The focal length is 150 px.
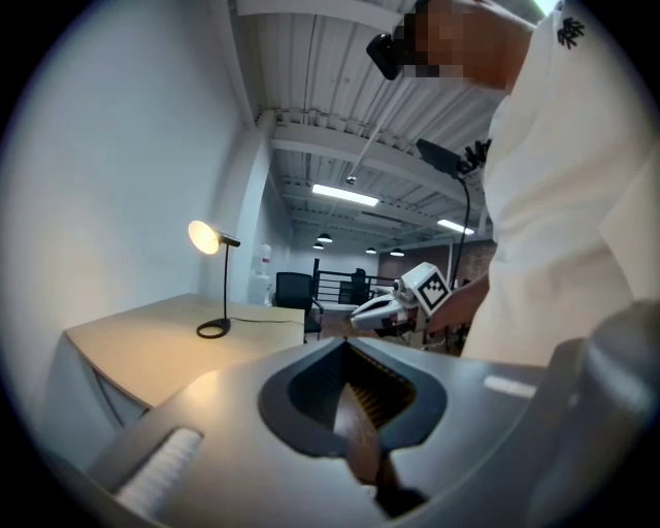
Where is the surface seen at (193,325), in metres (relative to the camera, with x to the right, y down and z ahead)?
(-0.660, 0.298, 0.565)

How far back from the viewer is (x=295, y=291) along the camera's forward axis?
184.8 cm

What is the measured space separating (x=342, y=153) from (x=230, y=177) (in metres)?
1.376

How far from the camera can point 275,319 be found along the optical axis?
88.4 centimetres

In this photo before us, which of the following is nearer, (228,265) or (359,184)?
(228,265)

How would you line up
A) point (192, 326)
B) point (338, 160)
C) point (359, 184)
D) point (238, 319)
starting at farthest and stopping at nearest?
point (359, 184), point (338, 160), point (238, 319), point (192, 326)

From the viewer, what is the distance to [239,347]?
521 mm

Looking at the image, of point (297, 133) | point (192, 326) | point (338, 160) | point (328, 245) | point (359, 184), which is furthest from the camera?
point (328, 245)

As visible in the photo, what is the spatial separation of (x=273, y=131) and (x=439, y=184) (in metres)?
2.528

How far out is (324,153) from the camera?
1803mm

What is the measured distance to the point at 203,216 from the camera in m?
1.077

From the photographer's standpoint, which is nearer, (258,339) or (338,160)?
(258,339)

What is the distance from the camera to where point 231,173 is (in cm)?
131.6

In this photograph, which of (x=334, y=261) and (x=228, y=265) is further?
(x=334, y=261)

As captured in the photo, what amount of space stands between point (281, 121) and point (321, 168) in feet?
4.255

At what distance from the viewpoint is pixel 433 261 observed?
5006 mm

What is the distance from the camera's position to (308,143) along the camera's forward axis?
1647 millimetres

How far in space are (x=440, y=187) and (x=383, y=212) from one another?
78.57 inches

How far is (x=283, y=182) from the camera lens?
3314 millimetres

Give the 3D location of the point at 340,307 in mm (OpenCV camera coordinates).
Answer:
(213, 1129, 3804)

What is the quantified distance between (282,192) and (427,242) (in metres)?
4.788

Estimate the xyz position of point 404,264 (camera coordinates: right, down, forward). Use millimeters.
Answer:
(2441, 55, 4967)

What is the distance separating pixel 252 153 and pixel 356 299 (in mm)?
3074
